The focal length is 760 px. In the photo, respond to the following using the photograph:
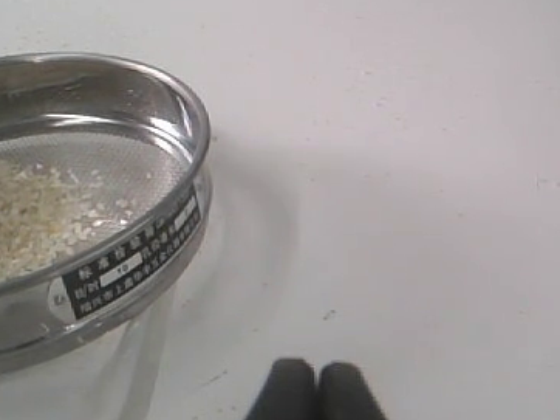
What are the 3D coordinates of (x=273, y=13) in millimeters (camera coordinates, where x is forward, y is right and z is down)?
(638, -6, -164)

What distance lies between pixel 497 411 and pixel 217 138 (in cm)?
25.2

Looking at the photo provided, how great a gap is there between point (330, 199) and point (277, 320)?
0.098 metres

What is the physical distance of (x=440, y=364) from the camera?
32.7cm

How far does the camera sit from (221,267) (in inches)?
15.11

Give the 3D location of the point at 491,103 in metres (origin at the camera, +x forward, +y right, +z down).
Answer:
(0.508, 0.142, -0.072)

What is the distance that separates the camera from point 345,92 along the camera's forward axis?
525 mm

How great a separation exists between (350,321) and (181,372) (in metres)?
0.079

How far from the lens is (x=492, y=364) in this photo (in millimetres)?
326

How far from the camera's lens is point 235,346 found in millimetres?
341

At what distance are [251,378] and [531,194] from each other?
0.199m

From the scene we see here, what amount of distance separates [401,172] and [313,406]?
1.165ft

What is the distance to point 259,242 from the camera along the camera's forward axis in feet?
1.306

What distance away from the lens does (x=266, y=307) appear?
14.15 inches

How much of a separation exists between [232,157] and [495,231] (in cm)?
16.3

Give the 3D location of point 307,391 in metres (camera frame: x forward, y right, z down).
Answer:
(0.104, 0.004, 0.025)

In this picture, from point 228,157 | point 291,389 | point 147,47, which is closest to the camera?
point 291,389

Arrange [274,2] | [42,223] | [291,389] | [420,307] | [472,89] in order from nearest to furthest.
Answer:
[291,389] < [420,307] < [42,223] < [472,89] < [274,2]

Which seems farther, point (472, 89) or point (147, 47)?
point (147, 47)

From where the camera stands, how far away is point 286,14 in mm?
635

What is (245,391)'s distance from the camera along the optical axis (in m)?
0.321

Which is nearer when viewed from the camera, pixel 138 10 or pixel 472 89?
pixel 472 89

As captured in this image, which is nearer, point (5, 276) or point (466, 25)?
point (5, 276)
